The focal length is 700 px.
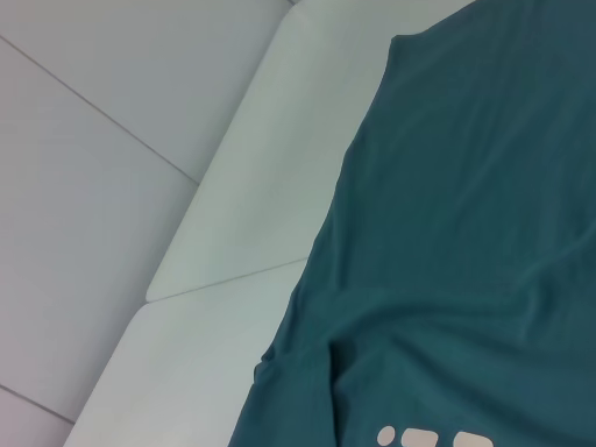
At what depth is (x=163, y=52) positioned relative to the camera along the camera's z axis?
3.472 ft

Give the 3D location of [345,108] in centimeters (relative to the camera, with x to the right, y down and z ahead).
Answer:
(5.3, -12.9, 79.6)

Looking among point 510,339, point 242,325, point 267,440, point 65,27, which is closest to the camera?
point 510,339

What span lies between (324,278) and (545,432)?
0.891 ft

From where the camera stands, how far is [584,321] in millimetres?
379

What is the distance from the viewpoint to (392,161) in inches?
24.74

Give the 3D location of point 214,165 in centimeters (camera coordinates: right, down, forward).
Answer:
(-12.3, -8.6, 104.8)

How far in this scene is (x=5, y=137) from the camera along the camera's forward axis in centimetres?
89.2

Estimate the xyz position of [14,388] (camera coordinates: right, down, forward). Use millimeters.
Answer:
(-343, 200, 864)

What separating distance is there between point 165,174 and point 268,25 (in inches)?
13.40

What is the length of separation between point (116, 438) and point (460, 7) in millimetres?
574

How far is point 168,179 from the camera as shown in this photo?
103.3cm

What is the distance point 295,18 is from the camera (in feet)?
3.87

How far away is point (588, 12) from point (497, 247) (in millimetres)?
212

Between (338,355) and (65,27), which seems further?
(65,27)

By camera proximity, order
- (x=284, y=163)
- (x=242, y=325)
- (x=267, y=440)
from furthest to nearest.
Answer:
1. (x=284, y=163)
2. (x=242, y=325)
3. (x=267, y=440)

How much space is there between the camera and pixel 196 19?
1.10 m

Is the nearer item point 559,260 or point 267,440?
point 559,260

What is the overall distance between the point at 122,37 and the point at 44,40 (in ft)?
0.37

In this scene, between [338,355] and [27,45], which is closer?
[338,355]

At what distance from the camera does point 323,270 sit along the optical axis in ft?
2.01

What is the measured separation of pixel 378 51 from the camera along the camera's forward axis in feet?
2.68

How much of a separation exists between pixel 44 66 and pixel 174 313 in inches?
14.90
